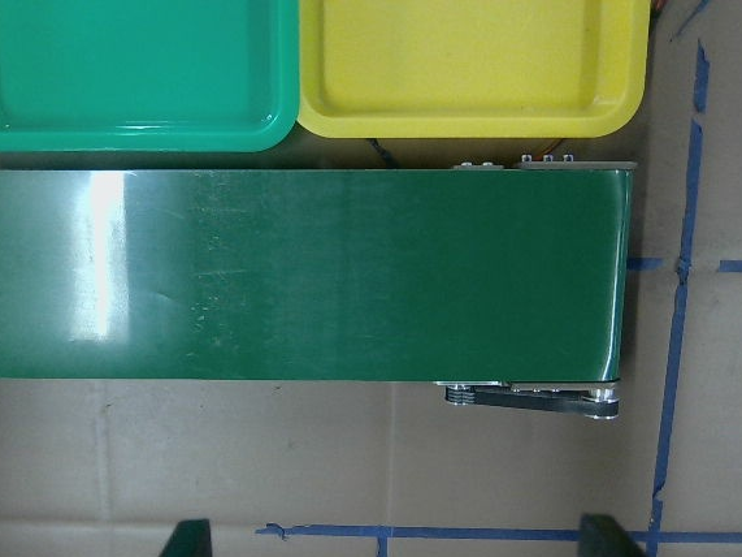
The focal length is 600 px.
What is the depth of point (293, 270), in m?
0.421
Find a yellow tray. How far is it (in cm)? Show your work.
Pixel: (391, 68)
Edge pixels: (300, 68), (643, 68)
Apparent size = 643 − 300 = 343 px
Actual size ≈ 25.2 cm
Depth = focal length × actual size ÷ apparent size = 600 × 25.2 ÷ 343 = 44.1 cm
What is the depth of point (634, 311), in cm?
49.4
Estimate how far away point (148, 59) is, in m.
0.463
